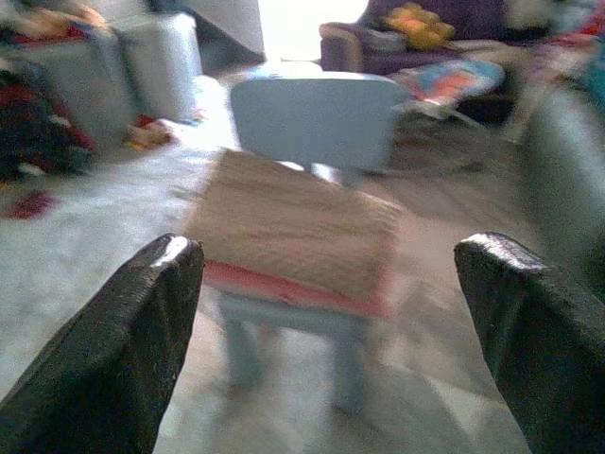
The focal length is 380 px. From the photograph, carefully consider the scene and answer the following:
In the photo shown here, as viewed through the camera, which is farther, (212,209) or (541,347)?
(212,209)

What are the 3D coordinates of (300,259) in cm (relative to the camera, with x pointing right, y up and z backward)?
(-0.8, -6.7, -71.4)

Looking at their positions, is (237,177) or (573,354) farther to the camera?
(237,177)

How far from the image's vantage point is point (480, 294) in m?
0.09

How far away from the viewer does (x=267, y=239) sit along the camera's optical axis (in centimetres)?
75.3

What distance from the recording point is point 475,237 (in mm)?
95

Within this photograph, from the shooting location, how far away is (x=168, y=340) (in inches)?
3.03

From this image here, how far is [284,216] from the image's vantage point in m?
0.79

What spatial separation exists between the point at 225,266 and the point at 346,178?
0.33m

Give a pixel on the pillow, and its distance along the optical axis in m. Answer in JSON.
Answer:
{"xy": [293, 221], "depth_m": 0.780}

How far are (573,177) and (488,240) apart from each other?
101.7cm

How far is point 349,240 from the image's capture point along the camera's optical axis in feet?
2.40

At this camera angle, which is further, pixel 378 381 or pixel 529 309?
pixel 378 381

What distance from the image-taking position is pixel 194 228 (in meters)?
0.80

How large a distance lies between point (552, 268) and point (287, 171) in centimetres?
80.8

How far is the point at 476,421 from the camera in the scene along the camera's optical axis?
0.85 m

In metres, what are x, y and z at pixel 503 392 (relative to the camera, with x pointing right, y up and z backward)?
(0.043, -0.037, -0.083)

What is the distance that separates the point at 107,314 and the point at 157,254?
0.074ft
